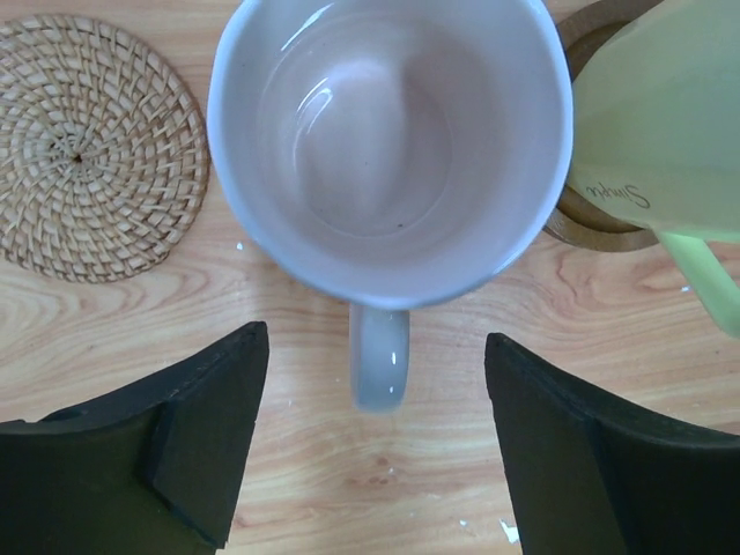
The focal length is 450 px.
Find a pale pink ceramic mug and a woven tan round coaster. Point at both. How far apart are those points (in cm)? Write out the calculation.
Pale pink ceramic mug: at (391, 135), depth ≈ 18.6 cm
Woven tan round coaster: at (104, 147), depth ≈ 18.4 cm
Gap in the image plane ≈ 11.8 cm
Depth gap = 18.6 − 18.4 = 0.2 cm
Distance = √(gap in the image plane² + depth gap²) = √(11.8² + 0.2²) = 11.8 cm
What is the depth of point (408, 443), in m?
0.228
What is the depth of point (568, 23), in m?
0.189
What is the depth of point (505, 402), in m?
0.125
